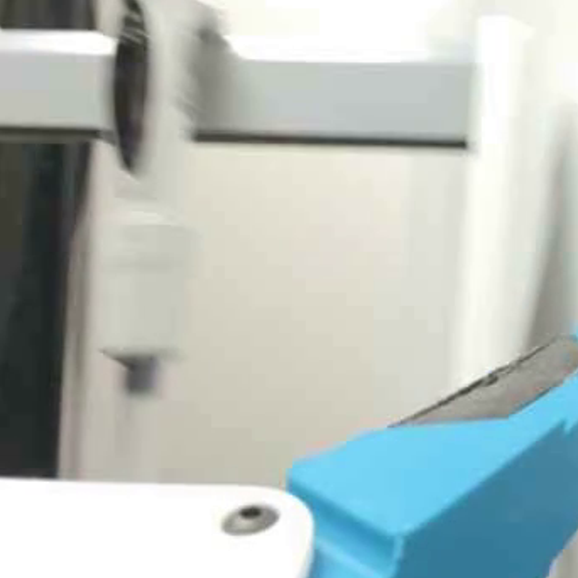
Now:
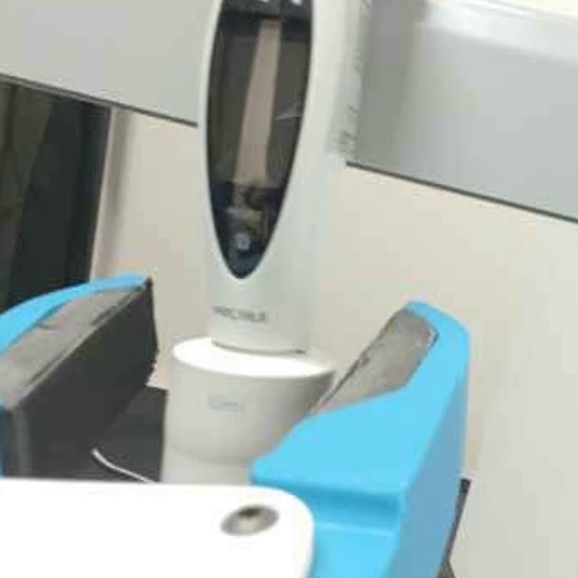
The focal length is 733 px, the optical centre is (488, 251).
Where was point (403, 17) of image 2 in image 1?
[216, 53]
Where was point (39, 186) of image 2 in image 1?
out of view
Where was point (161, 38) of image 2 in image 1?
[84, 89]
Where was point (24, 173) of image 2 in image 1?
out of view
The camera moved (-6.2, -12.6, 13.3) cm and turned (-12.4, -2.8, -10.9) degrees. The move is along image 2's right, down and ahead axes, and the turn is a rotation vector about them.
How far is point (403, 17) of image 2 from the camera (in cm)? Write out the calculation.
In image 1: (216, 53)
Lens distortion: small
Corrected for the turn = (216, 53) rotated by (12.4, 2.8, 10.9) degrees = (293, -175)
Disparity in y = -175 - 17 = -192 px
Pixels from centre = -175 - 251 = -426 px
Depth = (focal length * move down - pixels from centre * move ahead) / disparity = (733 * (-12.6) - (-426) * 13.3) / (-192) = (-9235.8 - (-5665.8)) / (-192) = -3570 / (-192) = 18.6 cm
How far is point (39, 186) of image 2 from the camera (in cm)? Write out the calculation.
In image 1: out of view, so can't triangulate
Depth ~ 108.5 cm
